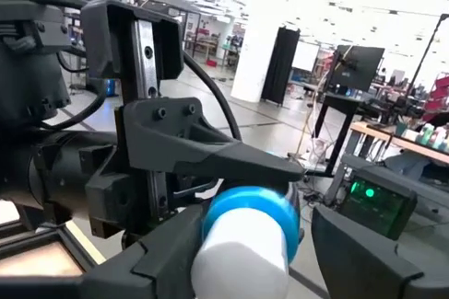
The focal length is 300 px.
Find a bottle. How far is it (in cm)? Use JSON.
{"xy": [244, 257], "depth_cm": 8.0}
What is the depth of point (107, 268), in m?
0.062
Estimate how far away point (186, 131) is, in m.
0.164
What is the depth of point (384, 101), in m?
3.078
